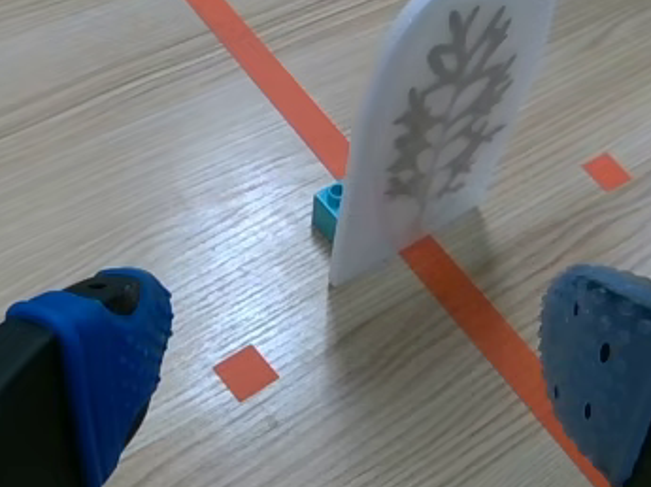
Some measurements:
Q1. Can you tell how far the spot at (623, 97) is from the camera?
A1. approximately 40.6 centimeters

Q2. closer to camera: the spot at (36, 340) or the spot at (429, 146)?
A2. the spot at (36, 340)

Q3. is the camera less than 60 centimeters away from the spot at (540, 438)
Reply YES or NO.
A3. YES

Q4. Between the spot at (59, 310) and the spot at (429, 146), what's the distance?
A4. approximately 20.4 centimeters

